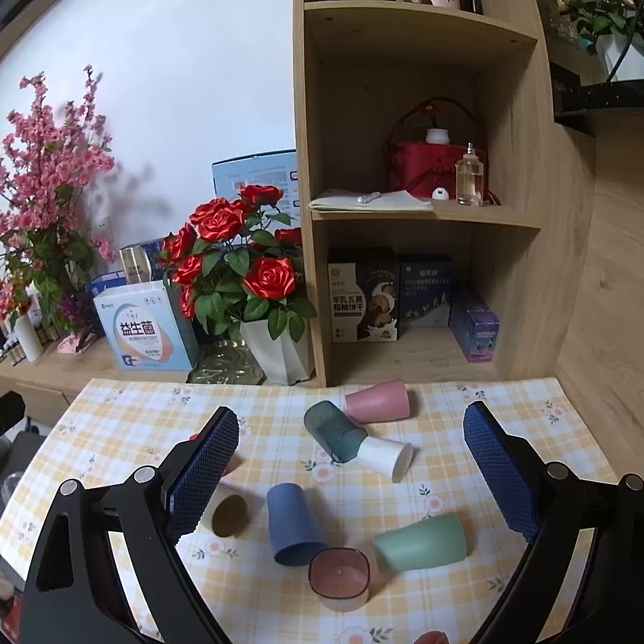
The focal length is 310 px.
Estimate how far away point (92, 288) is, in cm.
81.1
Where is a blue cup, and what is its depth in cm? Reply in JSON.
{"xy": [296, 535], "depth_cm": 29.0}
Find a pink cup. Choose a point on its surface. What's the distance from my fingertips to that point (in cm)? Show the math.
Where the fingertips would meet: pixel (350, 414), depth ~ 12.9 cm
Pink cup: pixel (382, 403), depth ~ 51.1 cm
Forward = object depth - fingertip depth = 51.1 - 12.9 = 38.2 cm
Right of the fingertips ~ 5.7 cm
Down from the fingertips ~ 8.9 cm
Total distance = sqrt(forward**2 + right**2 + down**2) = sqrt(38.2**2 + 5.7**2 + 8.9**2) = 39.6 cm
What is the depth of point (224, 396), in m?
0.605
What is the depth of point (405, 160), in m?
0.606
